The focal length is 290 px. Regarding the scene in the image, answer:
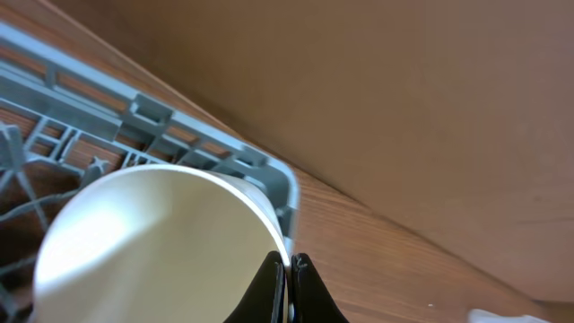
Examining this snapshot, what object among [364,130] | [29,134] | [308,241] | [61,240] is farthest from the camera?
[308,241]

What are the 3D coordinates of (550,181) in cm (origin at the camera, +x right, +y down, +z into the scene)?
(31.3, 2.3, 34.3)

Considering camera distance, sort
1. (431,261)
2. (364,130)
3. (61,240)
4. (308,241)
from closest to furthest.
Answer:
1. (61,240)
2. (364,130)
3. (308,241)
4. (431,261)

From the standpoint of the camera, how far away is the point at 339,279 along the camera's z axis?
1.422 feet

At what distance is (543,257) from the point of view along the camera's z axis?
56.1cm

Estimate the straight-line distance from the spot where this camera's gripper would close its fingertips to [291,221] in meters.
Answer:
0.184

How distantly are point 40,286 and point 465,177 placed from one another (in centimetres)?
41.7

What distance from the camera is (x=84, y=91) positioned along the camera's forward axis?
0.728 feet

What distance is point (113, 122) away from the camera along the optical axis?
246 mm

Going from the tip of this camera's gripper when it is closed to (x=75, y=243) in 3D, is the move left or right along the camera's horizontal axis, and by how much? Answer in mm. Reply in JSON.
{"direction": "left", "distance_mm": 68}

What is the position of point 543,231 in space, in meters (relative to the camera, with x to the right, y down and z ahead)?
(0.408, 0.110, 0.461)

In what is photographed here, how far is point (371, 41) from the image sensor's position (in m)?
0.235

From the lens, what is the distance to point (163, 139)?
10.53 inches

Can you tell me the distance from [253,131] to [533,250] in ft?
1.876

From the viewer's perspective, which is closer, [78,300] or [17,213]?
[78,300]

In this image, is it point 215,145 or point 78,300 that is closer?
point 78,300

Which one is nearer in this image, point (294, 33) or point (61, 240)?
point (61, 240)

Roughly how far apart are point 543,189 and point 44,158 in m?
0.537

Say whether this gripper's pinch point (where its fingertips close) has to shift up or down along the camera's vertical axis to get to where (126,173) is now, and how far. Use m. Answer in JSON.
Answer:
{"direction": "up", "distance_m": 0.030}

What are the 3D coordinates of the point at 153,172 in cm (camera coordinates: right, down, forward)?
(-4.6, 0.4, 10.0)

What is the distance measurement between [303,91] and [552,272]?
0.710m

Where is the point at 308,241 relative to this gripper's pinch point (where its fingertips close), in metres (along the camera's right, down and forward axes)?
(0.031, 0.081, 0.325)

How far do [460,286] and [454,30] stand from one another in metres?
0.629

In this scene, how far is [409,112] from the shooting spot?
0.295 metres

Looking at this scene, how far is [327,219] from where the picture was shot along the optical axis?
45.6 centimetres

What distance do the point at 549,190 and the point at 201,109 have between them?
0.454 meters

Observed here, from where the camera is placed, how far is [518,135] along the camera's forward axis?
28.7 cm
